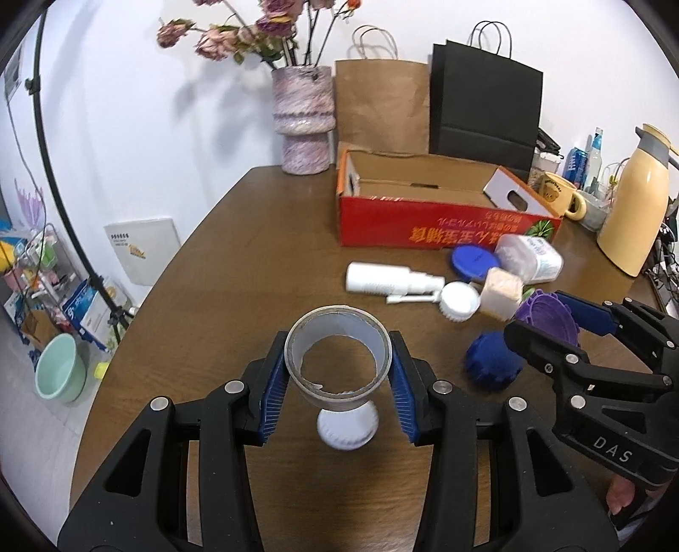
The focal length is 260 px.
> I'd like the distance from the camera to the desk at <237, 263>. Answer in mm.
304
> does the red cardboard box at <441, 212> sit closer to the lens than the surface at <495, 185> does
yep
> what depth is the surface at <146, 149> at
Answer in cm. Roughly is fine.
58
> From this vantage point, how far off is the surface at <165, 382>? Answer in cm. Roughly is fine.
18
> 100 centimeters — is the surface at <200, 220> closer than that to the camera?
yep
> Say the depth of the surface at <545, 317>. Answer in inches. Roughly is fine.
5
